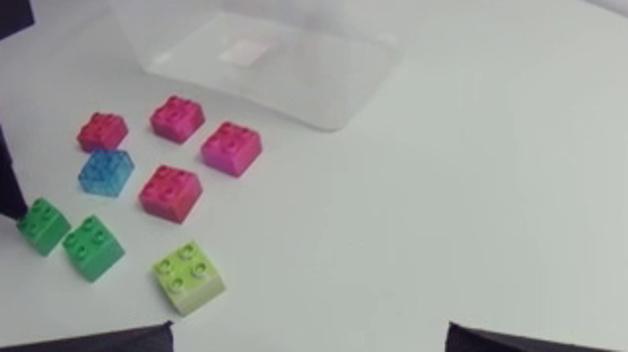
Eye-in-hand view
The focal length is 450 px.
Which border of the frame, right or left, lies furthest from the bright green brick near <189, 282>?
Right.
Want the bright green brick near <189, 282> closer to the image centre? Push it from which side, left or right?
Left.
